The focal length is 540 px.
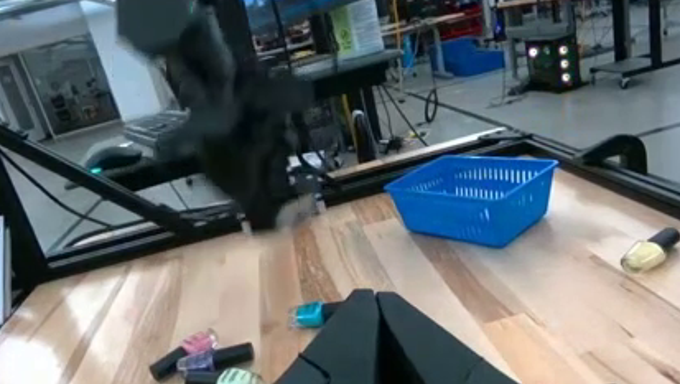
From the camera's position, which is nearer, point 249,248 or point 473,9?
point 249,248

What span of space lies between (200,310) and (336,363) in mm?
503

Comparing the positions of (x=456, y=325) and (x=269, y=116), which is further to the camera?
(x=269, y=116)

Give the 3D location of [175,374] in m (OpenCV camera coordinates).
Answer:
(-0.139, 0.155, 0.438)

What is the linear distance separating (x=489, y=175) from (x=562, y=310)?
237 mm

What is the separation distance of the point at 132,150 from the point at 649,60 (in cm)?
482.6

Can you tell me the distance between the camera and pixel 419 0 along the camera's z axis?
4.840 m

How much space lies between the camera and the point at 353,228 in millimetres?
658

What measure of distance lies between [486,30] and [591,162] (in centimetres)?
499.3

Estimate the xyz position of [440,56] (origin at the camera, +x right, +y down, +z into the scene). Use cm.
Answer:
(99.7, -134.0, 541.9)

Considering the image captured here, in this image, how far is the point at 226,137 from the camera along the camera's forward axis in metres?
0.441

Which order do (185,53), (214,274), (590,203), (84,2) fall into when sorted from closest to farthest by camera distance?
(185,53) → (590,203) → (214,274) → (84,2)

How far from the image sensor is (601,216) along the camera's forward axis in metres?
0.541

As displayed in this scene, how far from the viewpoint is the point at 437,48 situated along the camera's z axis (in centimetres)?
536.7

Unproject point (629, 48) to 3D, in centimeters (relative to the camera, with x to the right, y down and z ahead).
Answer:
(258.5, -127.3, 486.8)

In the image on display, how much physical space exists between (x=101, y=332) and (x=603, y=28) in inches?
223.34

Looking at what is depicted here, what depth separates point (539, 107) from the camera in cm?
444.5

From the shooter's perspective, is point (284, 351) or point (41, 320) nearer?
point (284, 351)

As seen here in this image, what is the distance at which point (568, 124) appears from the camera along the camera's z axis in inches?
149.40

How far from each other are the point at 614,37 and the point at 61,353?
16.733 ft

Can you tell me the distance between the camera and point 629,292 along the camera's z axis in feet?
1.340

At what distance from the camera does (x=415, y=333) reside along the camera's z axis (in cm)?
8.2

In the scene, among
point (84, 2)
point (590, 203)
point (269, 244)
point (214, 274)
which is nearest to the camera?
point (590, 203)
